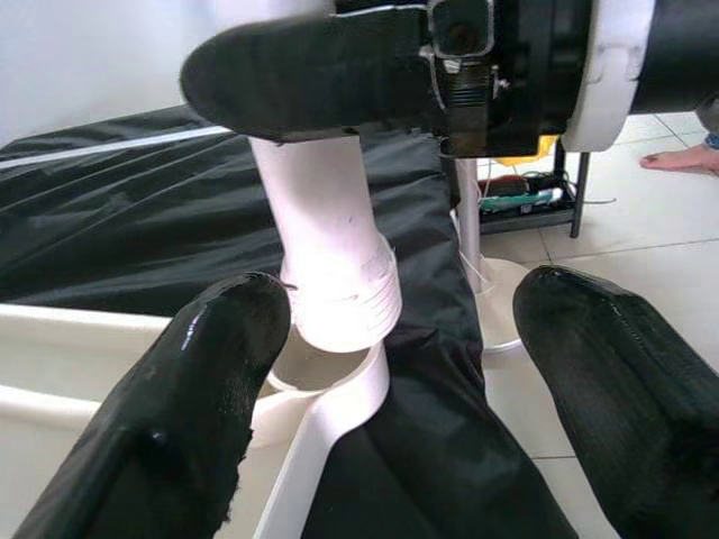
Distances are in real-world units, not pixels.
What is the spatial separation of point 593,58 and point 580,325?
1.84 inches

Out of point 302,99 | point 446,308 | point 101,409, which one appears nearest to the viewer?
point 101,409

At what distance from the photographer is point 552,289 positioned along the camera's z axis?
8.7 centimetres

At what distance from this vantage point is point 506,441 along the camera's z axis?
0.630 feet

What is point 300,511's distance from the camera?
7.05 inches

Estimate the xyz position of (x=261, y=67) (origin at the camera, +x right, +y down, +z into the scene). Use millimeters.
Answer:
(-20, -37, 84)

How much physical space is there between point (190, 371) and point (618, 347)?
0.203ft

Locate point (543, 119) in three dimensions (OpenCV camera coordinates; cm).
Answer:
(3.5, -2.9, 8.9)

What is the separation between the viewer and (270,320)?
0.093 meters

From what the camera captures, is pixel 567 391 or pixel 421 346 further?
pixel 421 346

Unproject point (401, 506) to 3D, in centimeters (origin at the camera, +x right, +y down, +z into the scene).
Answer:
(1.4, 9.5, 18.1)

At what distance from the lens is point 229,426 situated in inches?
2.78

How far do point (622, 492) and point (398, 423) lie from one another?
14.6 cm

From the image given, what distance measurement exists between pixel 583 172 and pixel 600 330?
94.8 cm

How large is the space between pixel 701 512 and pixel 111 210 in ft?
1.672

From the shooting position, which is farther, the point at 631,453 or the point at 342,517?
the point at 342,517

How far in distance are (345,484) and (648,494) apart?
0.500 feet

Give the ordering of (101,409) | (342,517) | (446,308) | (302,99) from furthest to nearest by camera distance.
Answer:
(446,308) → (342,517) → (302,99) → (101,409)

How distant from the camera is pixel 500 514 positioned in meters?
0.172

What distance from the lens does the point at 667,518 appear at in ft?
0.198

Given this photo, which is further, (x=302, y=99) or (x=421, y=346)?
(x=421, y=346)

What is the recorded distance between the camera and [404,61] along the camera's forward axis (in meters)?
0.079

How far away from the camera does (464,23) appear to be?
0.246 feet
